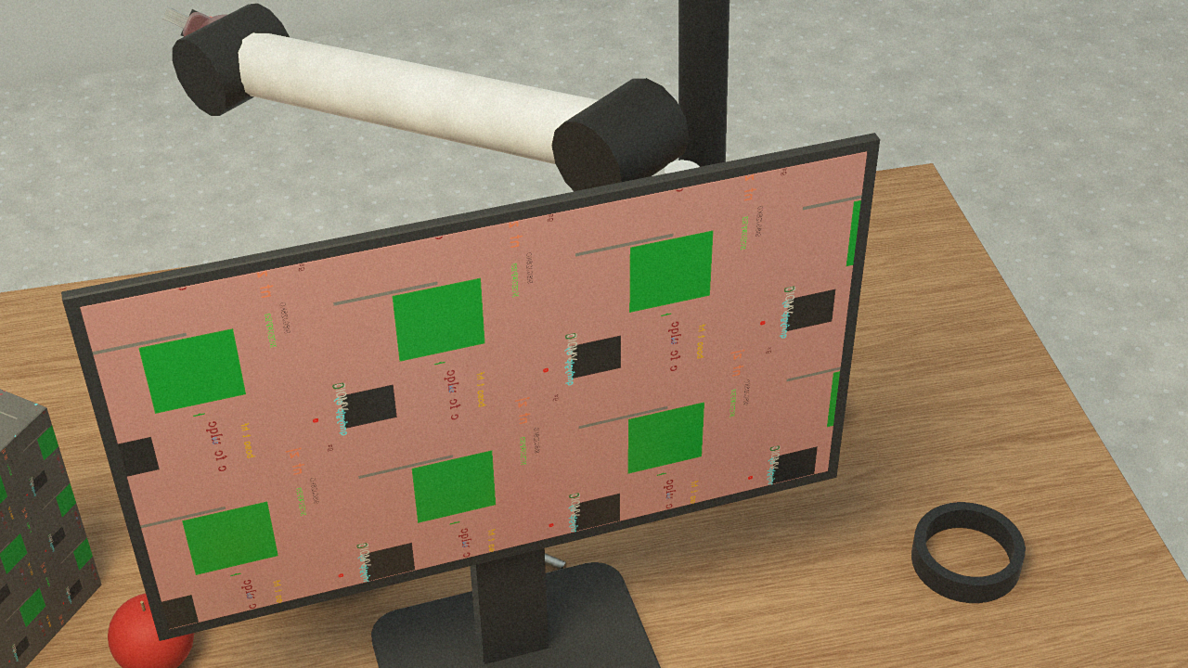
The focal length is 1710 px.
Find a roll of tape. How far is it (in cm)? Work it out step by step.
Location: (961, 583)
Edge pixels: (913, 539), (1021, 566)
Size in the image = sqrt((1021 - 913)**2 + (566 - 539)**2) = 111 px
Physical size ~ 9.3 cm
Distance = focal length * physical size / size in the image = 1710 * 9.3 / 111 = 143.3 cm
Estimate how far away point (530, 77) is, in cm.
353.0
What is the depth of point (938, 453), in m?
1.592
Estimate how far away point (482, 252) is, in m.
1.106
